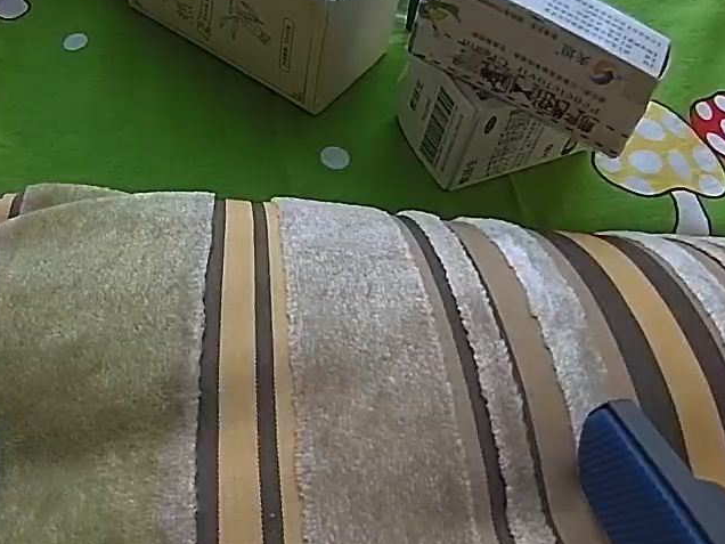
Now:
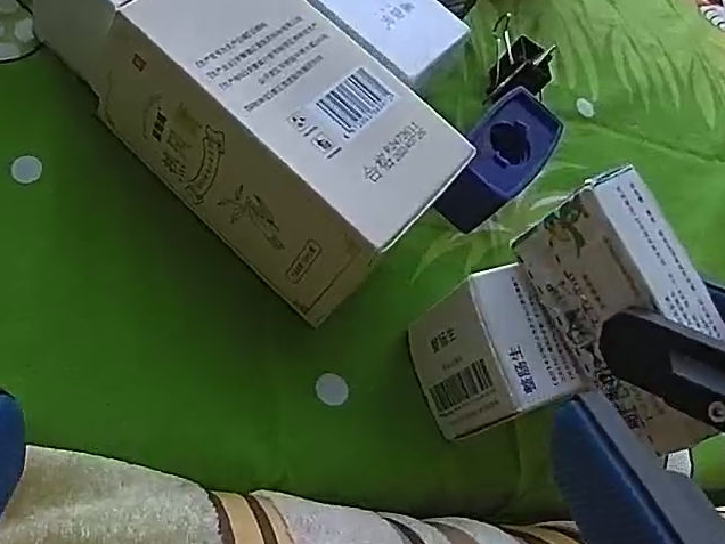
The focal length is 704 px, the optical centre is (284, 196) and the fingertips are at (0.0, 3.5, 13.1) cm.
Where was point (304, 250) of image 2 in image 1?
[283, 31]
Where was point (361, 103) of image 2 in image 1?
out of view
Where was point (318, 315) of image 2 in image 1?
[315, 103]
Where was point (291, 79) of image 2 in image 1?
out of view
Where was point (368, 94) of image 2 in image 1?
out of view
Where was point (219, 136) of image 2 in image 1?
out of view
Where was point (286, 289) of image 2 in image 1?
[285, 85]
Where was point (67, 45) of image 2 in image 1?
out of view
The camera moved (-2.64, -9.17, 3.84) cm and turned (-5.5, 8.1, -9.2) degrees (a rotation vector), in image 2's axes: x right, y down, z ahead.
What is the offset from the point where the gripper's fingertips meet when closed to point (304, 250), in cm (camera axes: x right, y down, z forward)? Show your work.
In image 1: (283, 31)
Lens distortion: small
With the camera's turn undone = (283, 31) rotated by (5.5, -8.1, 9.2) degrees = (215, -50)
Parallax in y = -50 - 250 = -300 px
Pixels from centre = -50 - 196 = -246 px
Depth = (focal length · move down - pixels from centre · move ahead) / parallax = (704 · (-9.17) - (-246) · 3.84) / (-300) = (-6455.68 - (-944.64)) / (-300) = -5511.04 / (-300) = 18.4 cm
Right of the camera = (x - centre x) · depth / focal length = (304 - 284) · 18.4 / 704 = 0.5 cm
Down from the camera = (y - centre y) · depth / focal length = (250 - 196) · 18.4 / 704 = 1.4 cm
From the fingertips = (right, down, depth) - fingertips = (0.5, 1.4, 18.4) - (0.0, 3.5, 13.1) = (0.5, -2.1, 5.3) cm
If I closed now, would that point be between the fingertips? no
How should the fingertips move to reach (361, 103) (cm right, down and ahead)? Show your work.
In image 1: out of view, so can't triangulate
Depth by eye ≈ 18.7 cm
Right of the camera = (x - centre x) · depth / focal length = (361 - 284) · 18.7 / 704 = 2.0 cm
Down from the camera = (y - centre y) · depth / focal length = (103 - 196) · 18.7 / 704 = -2.5 cm
From the fingertips = (right, down, depth) - fingertips = (2.0, -2.5, 18.7) - (0.0, 3.5, 13.1) = (2.0, -6.0, 5.6) cm
If I closed now, would that point be between the fingertips? no
